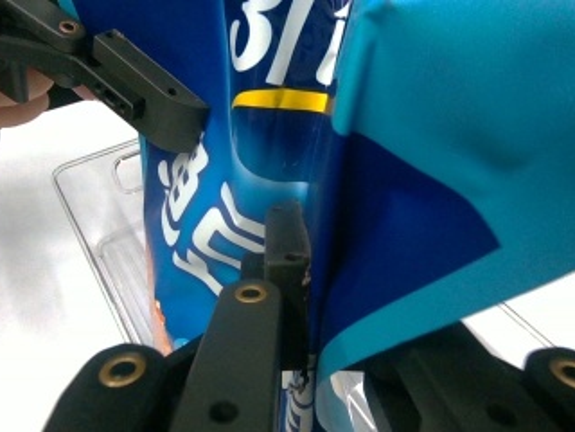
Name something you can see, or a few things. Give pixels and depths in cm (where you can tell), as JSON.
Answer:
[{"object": "tray", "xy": [94, 211]}, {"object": "bag", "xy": [426, 135], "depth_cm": 5.4}]

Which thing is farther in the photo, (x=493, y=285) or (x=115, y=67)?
(x=115, y=67)

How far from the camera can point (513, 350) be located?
256 millimetres

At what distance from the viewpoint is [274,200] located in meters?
0.125

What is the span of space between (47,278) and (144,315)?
0.080 metres

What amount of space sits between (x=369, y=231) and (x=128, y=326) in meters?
0.226

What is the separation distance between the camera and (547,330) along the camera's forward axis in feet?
0.877

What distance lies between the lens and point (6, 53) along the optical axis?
132 mm

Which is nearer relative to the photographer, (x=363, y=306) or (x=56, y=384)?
(x=363, y=306)

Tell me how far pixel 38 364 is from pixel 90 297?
0.049m

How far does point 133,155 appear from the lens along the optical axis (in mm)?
264

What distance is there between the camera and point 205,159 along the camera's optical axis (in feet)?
0.461

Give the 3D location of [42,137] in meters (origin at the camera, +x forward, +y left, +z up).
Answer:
(0.363, 0.237, 0.075)

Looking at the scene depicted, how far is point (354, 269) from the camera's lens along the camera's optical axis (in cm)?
7.0

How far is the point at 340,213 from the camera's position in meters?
0.071

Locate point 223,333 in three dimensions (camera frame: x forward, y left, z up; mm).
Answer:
(63, 10, -19)

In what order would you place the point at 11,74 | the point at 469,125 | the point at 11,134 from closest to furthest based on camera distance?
the point at 469,125 < the point at 11,74 < the point at 11,134

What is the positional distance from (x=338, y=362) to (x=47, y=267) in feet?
0.880
